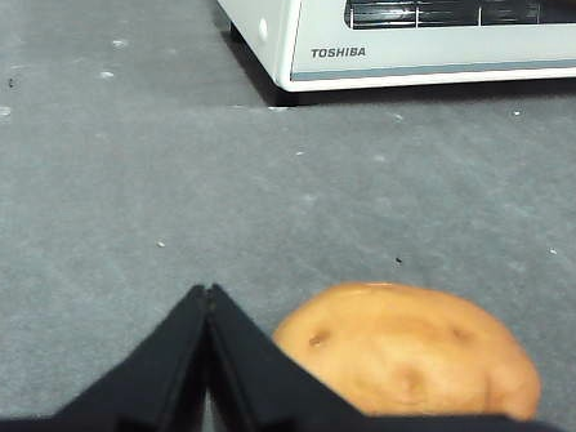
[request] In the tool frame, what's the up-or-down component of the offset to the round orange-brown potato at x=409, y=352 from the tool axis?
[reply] down 45 mm
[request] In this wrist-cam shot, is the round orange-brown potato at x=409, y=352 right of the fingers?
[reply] yes
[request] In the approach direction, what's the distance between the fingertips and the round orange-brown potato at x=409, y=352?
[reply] 54 mm
